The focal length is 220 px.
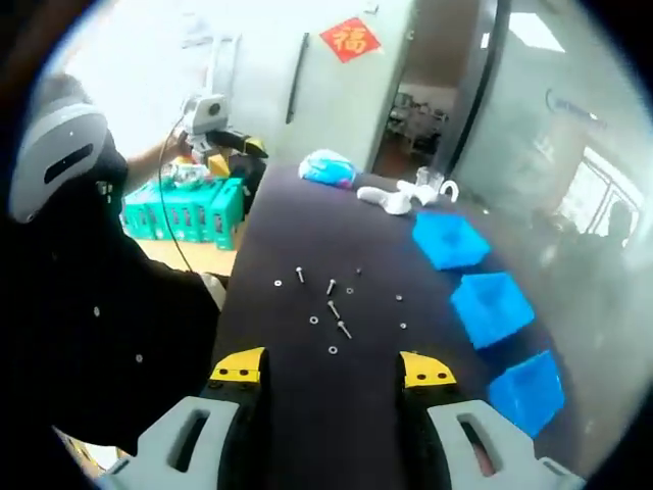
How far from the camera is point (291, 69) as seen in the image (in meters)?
1.14

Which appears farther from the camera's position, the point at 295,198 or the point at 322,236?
the point at 295,198

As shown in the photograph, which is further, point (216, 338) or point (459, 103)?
point (459, 103)

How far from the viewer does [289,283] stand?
0.30 m

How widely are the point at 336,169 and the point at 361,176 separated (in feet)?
0.49

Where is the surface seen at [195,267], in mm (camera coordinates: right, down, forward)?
(-871, 97, 1112)

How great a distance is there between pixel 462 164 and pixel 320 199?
2.078 feet

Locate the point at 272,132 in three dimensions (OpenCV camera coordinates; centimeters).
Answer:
(-52.3, -96.1, 148.8)

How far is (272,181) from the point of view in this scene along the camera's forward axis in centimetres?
51.0

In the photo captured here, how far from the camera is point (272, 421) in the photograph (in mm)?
161

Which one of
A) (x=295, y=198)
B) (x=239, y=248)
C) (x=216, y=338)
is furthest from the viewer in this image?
(x=295, y=198)

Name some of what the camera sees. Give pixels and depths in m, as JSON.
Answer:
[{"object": "blue tissue pack", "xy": [329, 166], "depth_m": 0.528}, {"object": "dark table", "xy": [286, 408], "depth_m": 0.174}]

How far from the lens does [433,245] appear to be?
401mm

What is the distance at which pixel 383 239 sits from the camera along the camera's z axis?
1.378ft

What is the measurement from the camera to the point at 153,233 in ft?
3.62

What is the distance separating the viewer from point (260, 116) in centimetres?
139.2

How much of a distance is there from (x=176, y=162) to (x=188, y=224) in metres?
0.55

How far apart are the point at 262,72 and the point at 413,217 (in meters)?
1.60
